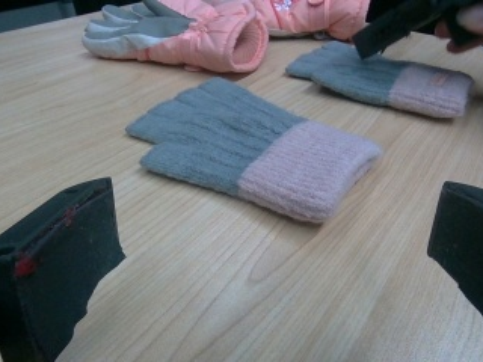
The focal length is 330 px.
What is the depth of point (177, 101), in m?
0.250
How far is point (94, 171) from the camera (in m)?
0.201
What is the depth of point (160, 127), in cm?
22.4
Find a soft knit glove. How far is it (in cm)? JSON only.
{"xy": [423, 89], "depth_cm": 25.6}
